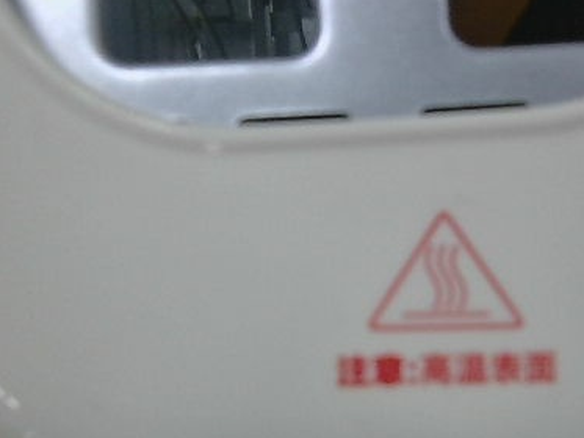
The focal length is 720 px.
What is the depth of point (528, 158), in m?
0.085
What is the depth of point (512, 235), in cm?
8.5
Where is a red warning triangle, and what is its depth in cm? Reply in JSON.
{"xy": [443, 290], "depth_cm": 8.4}
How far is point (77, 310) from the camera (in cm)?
8.3
